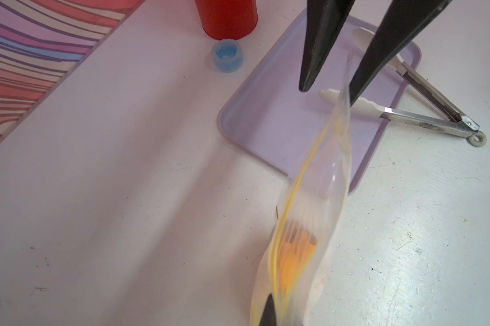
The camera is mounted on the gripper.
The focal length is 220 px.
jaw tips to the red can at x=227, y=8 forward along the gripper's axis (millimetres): 389
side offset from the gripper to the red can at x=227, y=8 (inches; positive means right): -3.3
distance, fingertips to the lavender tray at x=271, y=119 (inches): 11.2
